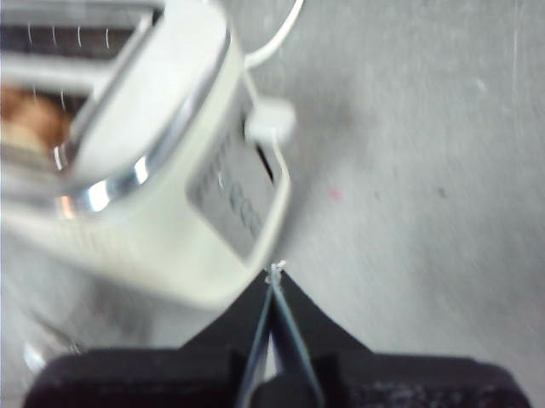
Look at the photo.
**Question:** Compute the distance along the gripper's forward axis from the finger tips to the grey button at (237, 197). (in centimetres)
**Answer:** About 12.0 cm

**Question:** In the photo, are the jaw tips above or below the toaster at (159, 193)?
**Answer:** Below

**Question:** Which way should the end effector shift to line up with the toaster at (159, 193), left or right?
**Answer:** Left

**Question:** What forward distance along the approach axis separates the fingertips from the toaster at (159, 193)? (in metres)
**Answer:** About 0.065 m

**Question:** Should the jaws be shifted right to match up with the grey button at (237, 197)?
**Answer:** Nope

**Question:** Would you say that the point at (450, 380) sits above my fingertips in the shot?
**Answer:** Nope

